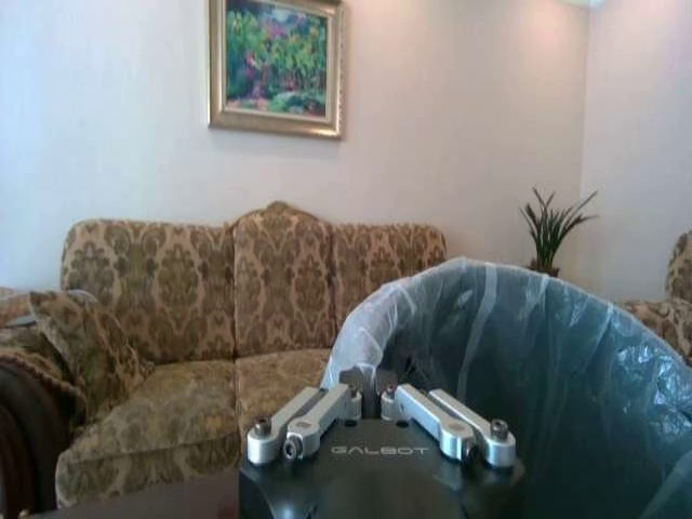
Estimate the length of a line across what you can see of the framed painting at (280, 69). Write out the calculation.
True size: about 77.4 cm
Endpoints: (210, 69), (342, 69)
Size in the image = 342 - 210 = 132 px
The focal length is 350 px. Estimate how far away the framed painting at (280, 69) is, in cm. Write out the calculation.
Depth = focal length * true size / size in the image = 350 * 77.4 / 132 = 205.2 cm
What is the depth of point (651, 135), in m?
2.504
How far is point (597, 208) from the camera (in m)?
2.895
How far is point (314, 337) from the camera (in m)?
1.863
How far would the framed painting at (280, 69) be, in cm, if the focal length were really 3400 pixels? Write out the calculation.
Depth = focal length * true size / size in the image = 3400 * 77.4 / 132 = 1993.6 cm
